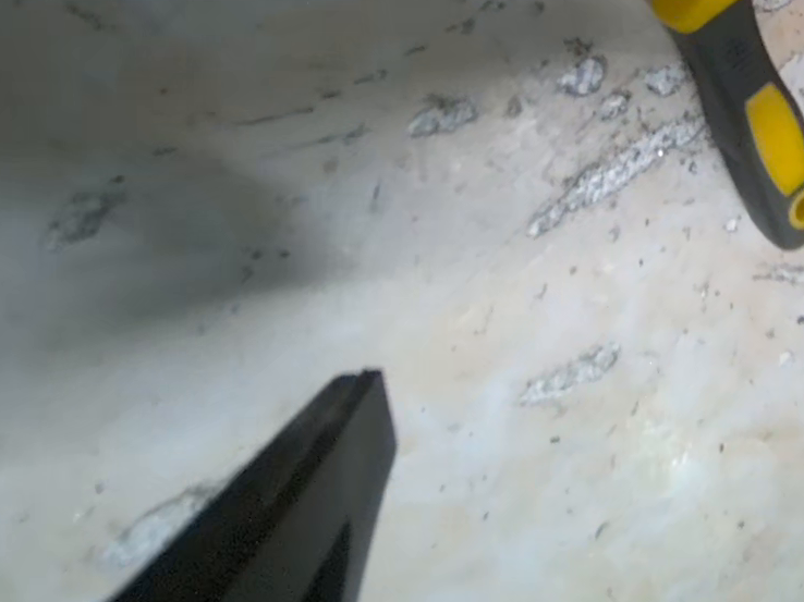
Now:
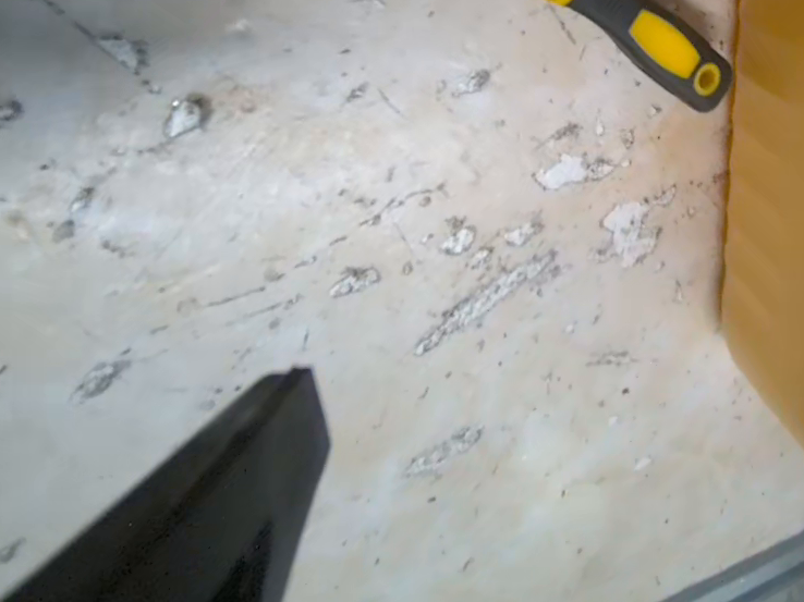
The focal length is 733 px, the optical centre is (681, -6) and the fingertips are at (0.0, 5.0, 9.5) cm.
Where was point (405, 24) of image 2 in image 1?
out of view
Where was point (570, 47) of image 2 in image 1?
out of view
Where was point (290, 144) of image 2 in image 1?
out of view
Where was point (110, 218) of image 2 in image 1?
out of view
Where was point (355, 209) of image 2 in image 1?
[438, 5]
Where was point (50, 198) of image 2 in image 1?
out of view
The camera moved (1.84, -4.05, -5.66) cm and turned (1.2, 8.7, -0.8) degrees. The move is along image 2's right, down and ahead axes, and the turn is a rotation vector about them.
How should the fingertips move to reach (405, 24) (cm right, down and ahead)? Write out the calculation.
Match in image 1: out of view, so can't triangulate
Depth ≈ 15.4 cm
Right of the camera = (x - centre x) · depth / focal length = (405 - 681) · 15.4 / 733 = -5.8 cm
Down from the camera = (y - centre y) · depth / focal length = (24 - (-6)) · 15.4 / 733 = 0.6 cm
From the fingertips = (right, down, depth) - fingertips = (-5.8, 0.6, 15.4) - (0.0, 5.0, 9.5) = (-5.8, -4.4, 5.9) cm
Is that point where the fingertips would close? no
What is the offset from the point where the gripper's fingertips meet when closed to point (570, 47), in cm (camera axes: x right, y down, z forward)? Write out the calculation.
Match in image 1: out of view, so can't triangulate
Depth ≈ 18.1 cm
Right of the camera = (x - centre x) · depth / focal length = (570 - 681) · 18.1 / 733 = -2.7 cm
Down from the camera = (y - centre y) · depth / focal length = (47 - (-6)) · 18.1 / 733 = 1.3 cm
From the fingertips = (right, down, depth) - fingertips = (-2.7, 1.3, 18.1) - (0.0, 5.0, 9.5) = (-2.7, -3.7, 8.6) cm
Is that point where the fingertips would close? no
